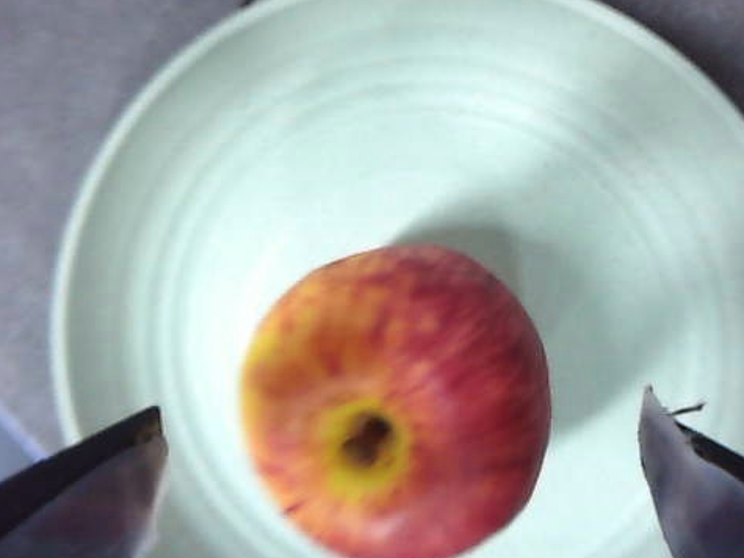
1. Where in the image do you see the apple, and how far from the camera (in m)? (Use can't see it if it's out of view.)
<392, 425>, 0.136 m
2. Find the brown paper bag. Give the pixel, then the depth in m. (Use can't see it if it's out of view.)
can't see it
